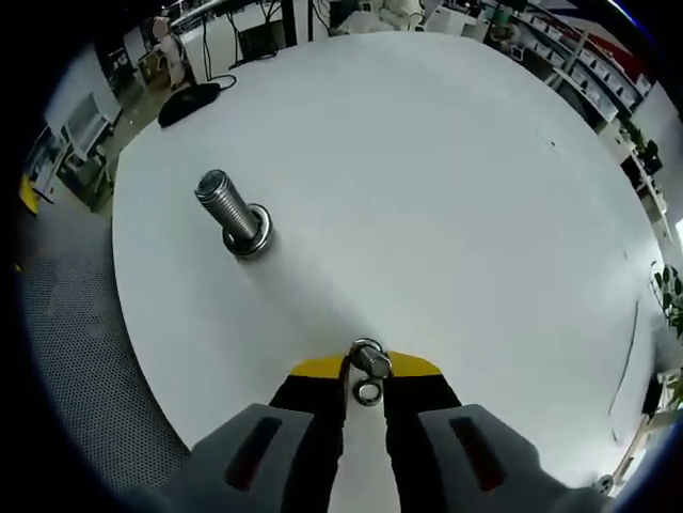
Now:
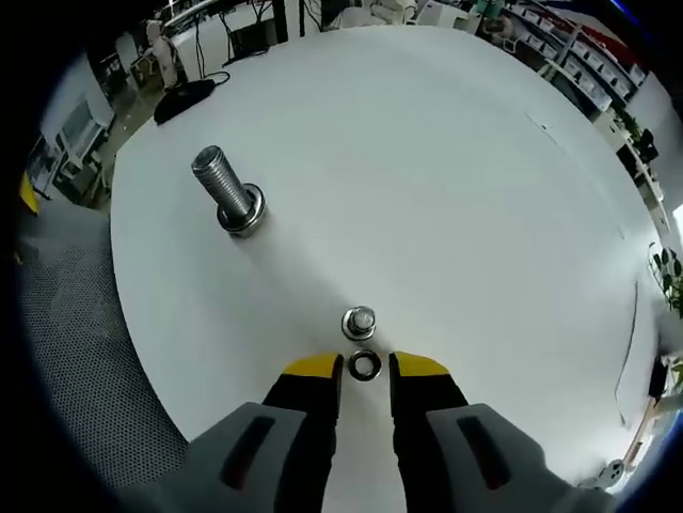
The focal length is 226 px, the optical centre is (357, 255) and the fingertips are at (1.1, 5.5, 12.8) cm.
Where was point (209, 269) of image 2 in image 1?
[215, 290]
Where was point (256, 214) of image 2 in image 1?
[264, 238]
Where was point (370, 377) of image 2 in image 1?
[375, 403]
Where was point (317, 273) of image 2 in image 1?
[324, 295]
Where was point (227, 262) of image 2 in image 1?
[234, 283]
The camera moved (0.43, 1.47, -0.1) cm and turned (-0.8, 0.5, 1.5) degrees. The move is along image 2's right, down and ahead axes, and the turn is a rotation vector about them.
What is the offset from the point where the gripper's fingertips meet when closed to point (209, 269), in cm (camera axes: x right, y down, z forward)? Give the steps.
Match in image 1: (215, 290)
Lens distortion: too large to triangulate
Depth ≈ 13.6 cm
Right of the camera ≈ -10.6 cm
Down from the camera ≈ 1.0 cm
From the fingertips = (right, down, depth) - fingertips = (-10.6, 1.0, 13.6) - (1.1, 5.5, 12.8) = (-11.7, -4.5, 0.8) cm
If I closed now, would that point be between the fingertips? no
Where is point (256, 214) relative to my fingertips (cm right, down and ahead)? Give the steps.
Match in image 1: (264, 238)
Lens distortion: too large to triangulate
Depth ≈ 13.5 cm
Right of the camera ≈ -6.6 cm
Down from the camera ≈ -2.7 cm
From the fingertips = (right, down, depth) - fingertips = (-6.6, -2.7, 13.5) - (1.1, 5.5, 12.8) = (-7.7, -8.2, 0.7) cm
If I closed now, would that point be between the fingertips? no
